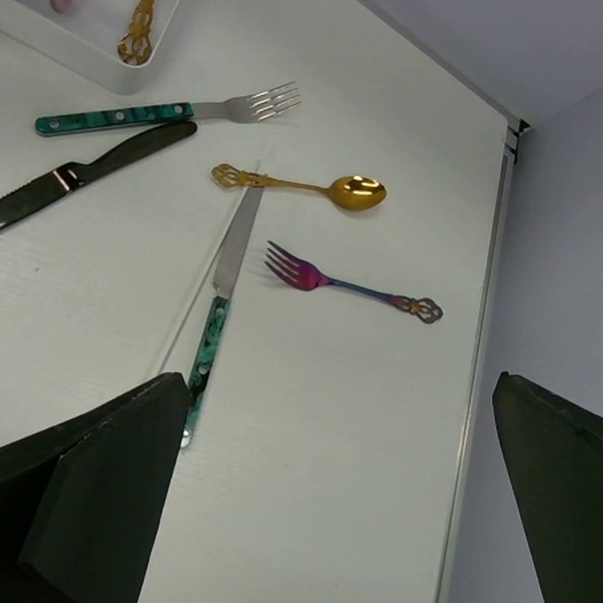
The teal-handled fork at <168, 114> sits on which side of the fingers, left or right?
To line up with the teal-handled fork at <168, 114>, the gripper must shift left.
How far is the teal-handled knife at <219, 314> from my fingertips?
Distance from the claw tips to the teal-handled knife at <219, 314> is estimated at 26.8 cm.
how far the black knife at <48, 195> from gripper fingers
The distance from the fingertips to the black knife at <48, 195> is 30.1 cm.
Is the gold spoon at <302, 187> less than 20 cm away from the gripper tips or not? Return a boolean.
False
State whether the iridescent fork at <355, 287> appears left or right of the gripper.
To bring the tool in line with the iridescent fork at <355, 287>, nudge it right.
